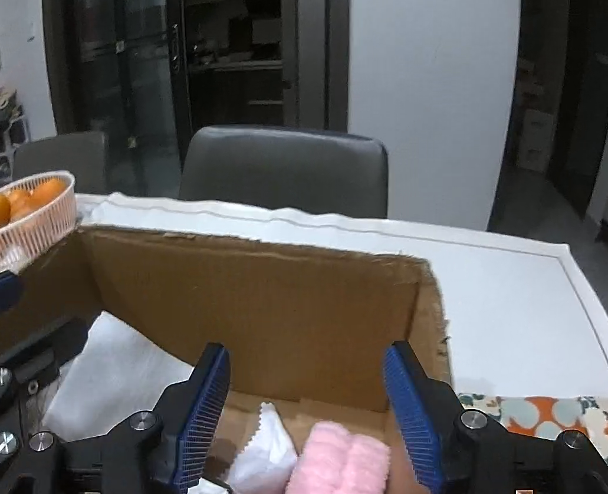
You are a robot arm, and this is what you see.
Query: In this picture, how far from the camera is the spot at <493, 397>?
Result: Approx. 26.7 centimeters
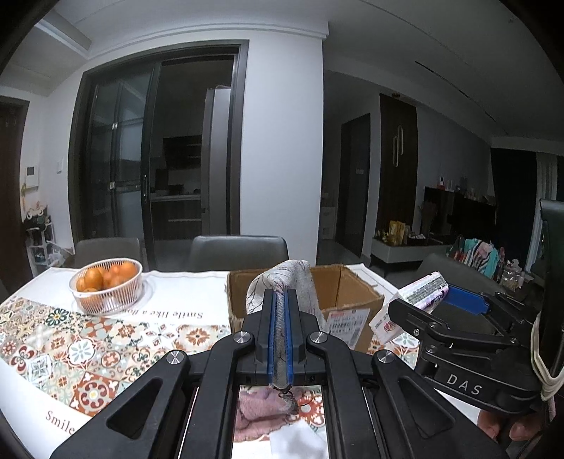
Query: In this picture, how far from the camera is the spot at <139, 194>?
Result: Approx. 143.3 centimeters
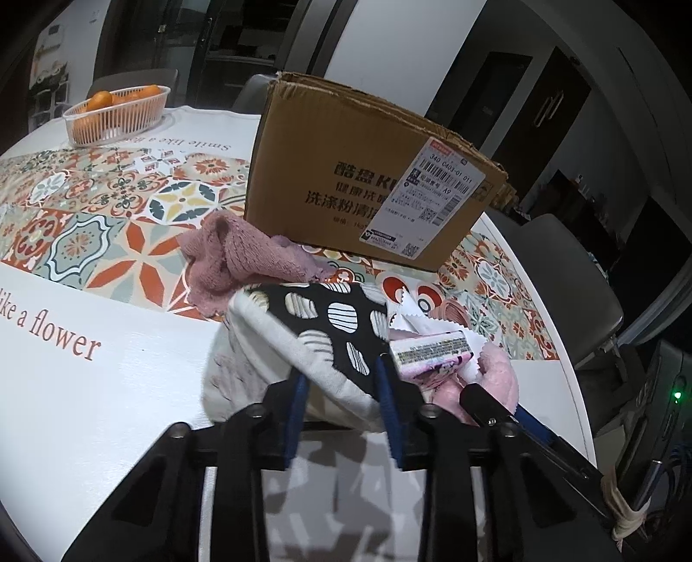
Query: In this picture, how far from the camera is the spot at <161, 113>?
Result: Approx. 36.5 centimeters
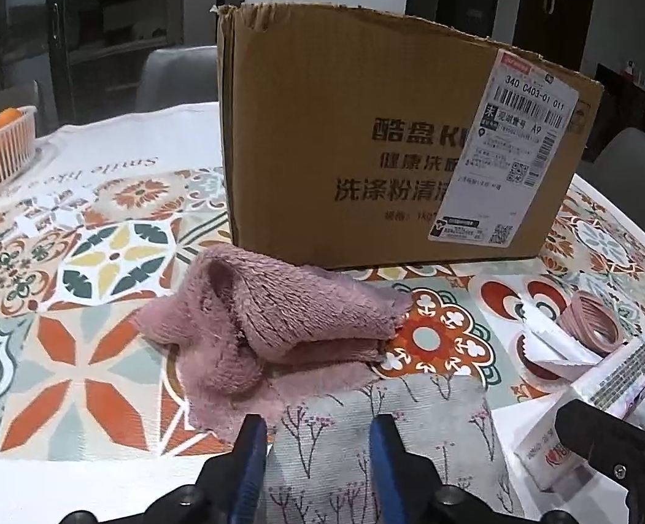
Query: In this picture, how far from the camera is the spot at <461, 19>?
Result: Approx. 256.8 centimeters
